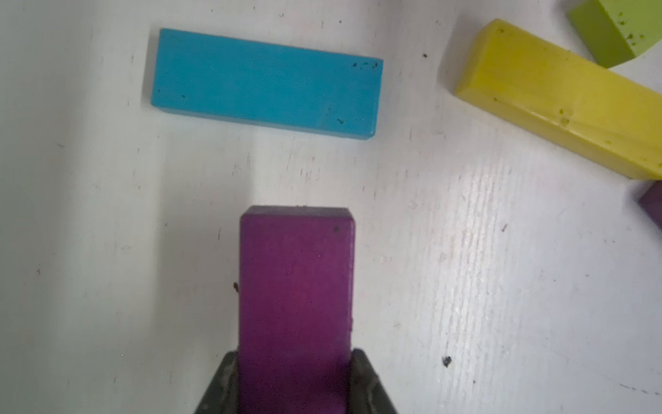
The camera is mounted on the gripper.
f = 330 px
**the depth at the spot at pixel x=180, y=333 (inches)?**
5.6

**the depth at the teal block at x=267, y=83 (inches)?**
4.9

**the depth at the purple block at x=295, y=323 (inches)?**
3.4

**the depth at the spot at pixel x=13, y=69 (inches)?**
5.0

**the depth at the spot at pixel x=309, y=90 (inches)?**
5.0

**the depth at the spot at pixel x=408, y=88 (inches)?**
5.7

